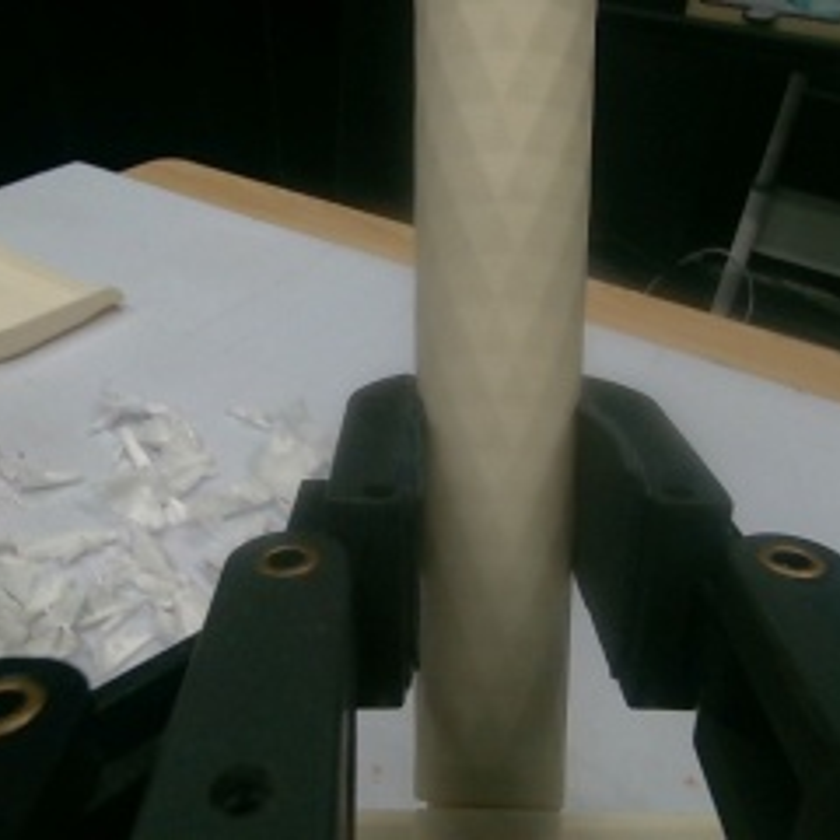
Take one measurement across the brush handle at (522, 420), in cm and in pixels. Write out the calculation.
Actual span ≈ 1.8 cm
Opposite edges: (430, 418), (573, 422)
Span in the image = sqrt((573 - 430)^2 + (422 - 418)^2) = 143 px
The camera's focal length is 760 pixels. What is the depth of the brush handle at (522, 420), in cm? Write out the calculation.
Depth = focal length * actual span / span in the image = 760 * 1.8 / 143 = 9.6 cm
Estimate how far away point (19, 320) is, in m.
0.439
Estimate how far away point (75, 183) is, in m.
0.606
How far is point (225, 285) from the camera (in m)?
0.490
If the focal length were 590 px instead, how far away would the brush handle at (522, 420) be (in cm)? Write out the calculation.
Depth = focal length * actual span / span in the image = 590 * 1.8 / 143 = 7.4 cm
